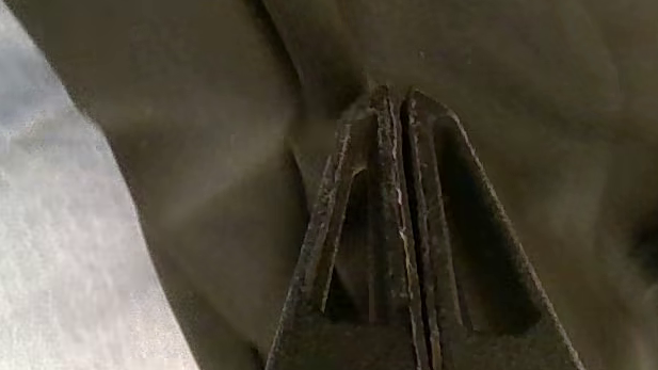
The camera is separated from the spot at pixel x=534, y=363 by 7.9 cm.
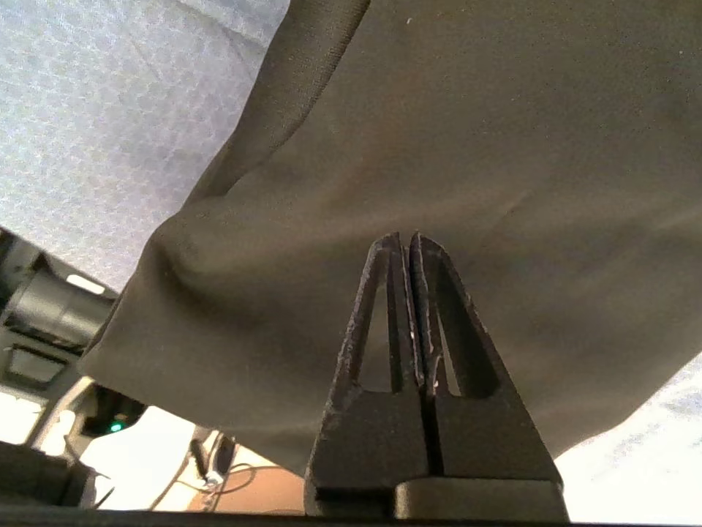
The camera is separated from the spot at pixel x=14, y=108 by 20.1 cm.
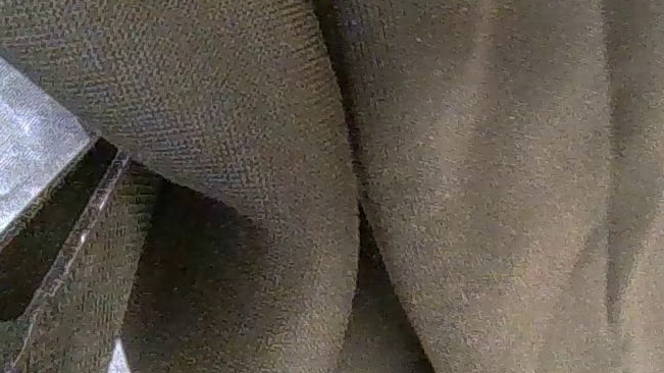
The camera is separated from the spot at pixel x=151, y=285 by 12.9 cm.
